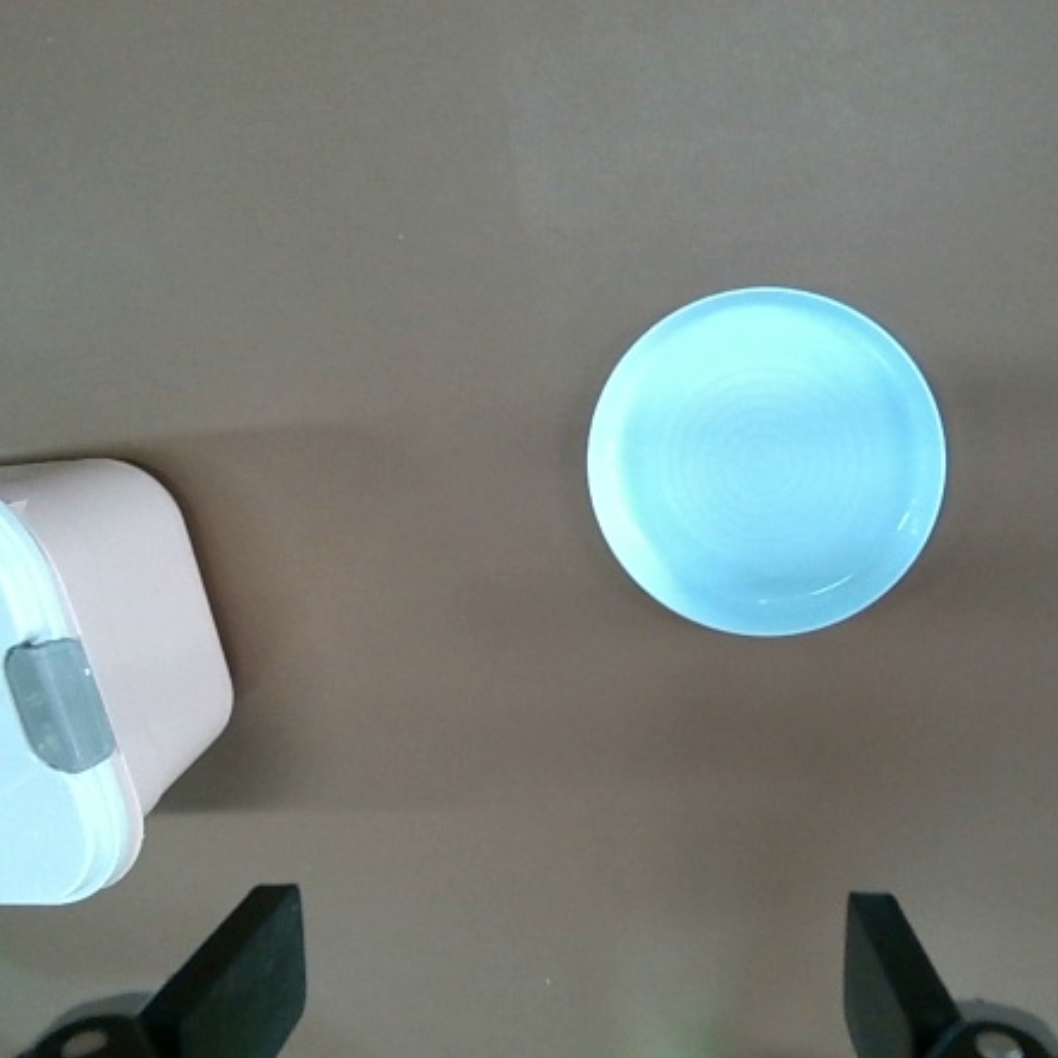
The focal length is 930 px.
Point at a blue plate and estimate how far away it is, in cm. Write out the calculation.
Pixel: (765, 443)
Edges: (588, 460), (944, 460)
Size in the image = 944 - 588 = 356 px
Physical size ~ 18.3 cm
Distance from the camera = focal length * physical size / size in the image = 930 * 18.3 / 356 = 47.8 cm
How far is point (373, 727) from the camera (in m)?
0.597
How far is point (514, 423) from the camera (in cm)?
51.0
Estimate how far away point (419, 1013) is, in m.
0.680
